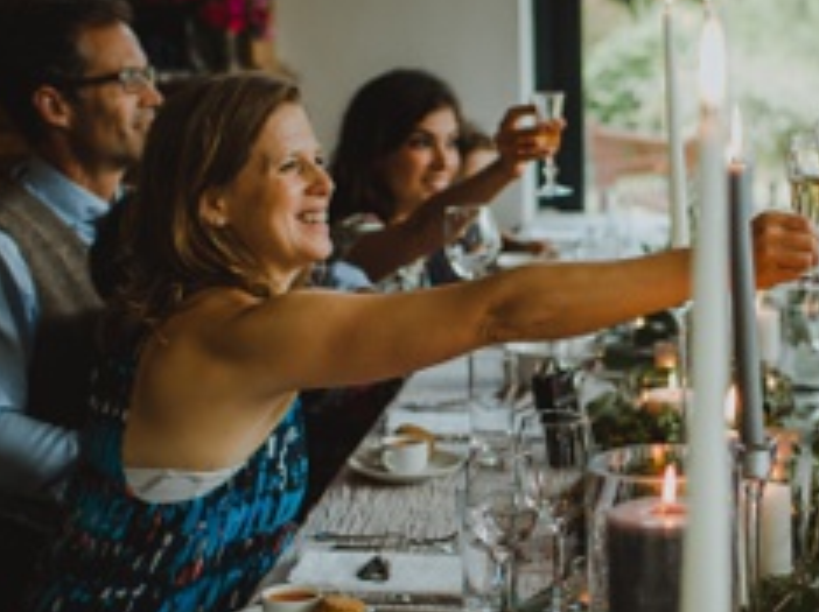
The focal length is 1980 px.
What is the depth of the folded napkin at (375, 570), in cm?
210.2
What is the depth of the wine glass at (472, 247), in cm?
376.4
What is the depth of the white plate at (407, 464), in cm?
267.8
